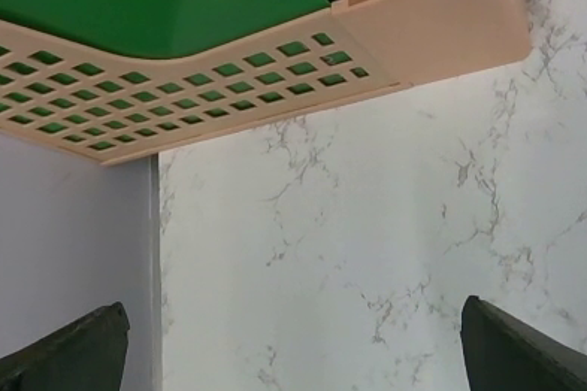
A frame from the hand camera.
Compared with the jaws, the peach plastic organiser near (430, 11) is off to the right.
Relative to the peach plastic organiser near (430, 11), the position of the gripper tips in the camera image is lower.
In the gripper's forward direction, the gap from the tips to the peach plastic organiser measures 16.1 centimeters.
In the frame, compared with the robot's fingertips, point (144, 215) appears higher.
